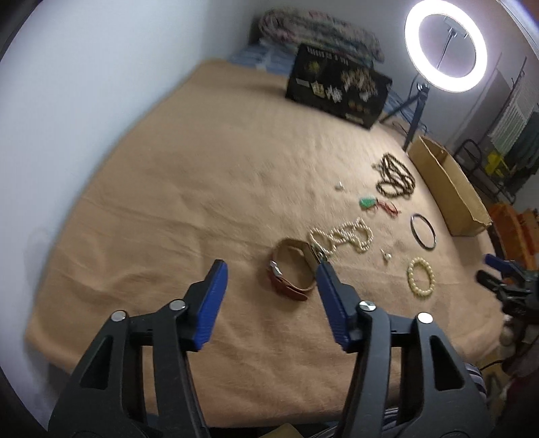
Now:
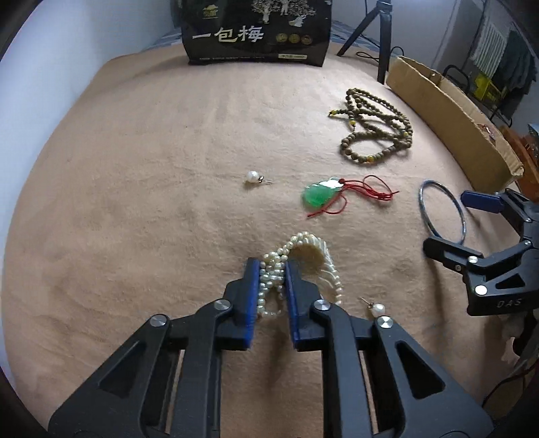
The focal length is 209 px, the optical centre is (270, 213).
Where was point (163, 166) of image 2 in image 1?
[292, 163]
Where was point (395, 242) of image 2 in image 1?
[396, 233]
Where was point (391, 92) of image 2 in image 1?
[409, 159]
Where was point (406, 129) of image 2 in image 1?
[412, 184]
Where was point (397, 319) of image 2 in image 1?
[396, 266]
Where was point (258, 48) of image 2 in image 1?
[335, 106]
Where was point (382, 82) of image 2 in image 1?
[405, 150]
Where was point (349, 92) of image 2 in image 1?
[384, 155]
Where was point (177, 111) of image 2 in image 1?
[291, 133]
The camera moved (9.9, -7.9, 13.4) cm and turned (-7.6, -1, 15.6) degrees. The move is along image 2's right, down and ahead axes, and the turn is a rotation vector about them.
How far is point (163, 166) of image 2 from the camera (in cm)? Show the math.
In image 1: (292, 163)
Lens distortion: too large to triangulate
Estimated depth: about 15.2 cm
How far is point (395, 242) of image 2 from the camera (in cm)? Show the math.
In image 1: (396, 233)
Lens distortion: too large to triangulate
Estimated depth: about 13.1 cm
